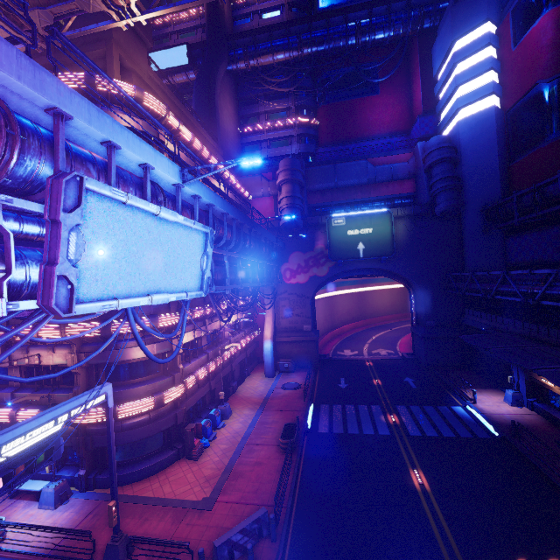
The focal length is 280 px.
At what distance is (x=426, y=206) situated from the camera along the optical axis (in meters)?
32.2

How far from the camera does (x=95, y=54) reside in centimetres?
1744

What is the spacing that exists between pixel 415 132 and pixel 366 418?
38.0 meters

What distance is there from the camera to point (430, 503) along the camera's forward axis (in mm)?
13516

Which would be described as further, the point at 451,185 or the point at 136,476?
the point at 451,185

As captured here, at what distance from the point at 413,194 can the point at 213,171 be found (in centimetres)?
3127

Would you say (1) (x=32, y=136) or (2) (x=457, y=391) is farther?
(2) (x=457, y=391)

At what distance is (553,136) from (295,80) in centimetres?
3588

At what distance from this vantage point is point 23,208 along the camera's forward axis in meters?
6.02

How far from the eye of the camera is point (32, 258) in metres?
6.48

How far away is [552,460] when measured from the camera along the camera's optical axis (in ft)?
48.5

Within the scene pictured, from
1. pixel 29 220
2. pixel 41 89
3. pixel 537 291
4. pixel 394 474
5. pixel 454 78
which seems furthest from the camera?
pixel 454 78

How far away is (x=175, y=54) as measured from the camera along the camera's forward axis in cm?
4219

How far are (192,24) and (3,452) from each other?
63541 mm

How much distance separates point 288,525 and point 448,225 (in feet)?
106

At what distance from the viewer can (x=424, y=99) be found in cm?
3781

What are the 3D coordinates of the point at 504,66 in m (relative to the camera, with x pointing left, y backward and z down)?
(-22.29, -27.81, -21.25)

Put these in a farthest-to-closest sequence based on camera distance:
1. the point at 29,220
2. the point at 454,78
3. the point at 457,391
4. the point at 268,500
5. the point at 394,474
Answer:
the point at 454,78 > the point at 457,391 > the point at 394,474 > the point at 268,500 > the point at 29,220

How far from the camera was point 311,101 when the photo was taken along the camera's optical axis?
45.3m

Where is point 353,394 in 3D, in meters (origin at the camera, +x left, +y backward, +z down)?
(-6.96, -26.67, 10.88)

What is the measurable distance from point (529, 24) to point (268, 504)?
41.7m

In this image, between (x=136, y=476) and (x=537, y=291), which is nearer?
(x=136, y=476)

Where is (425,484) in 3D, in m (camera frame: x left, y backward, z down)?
(-7.68, -14.76, 10.77)
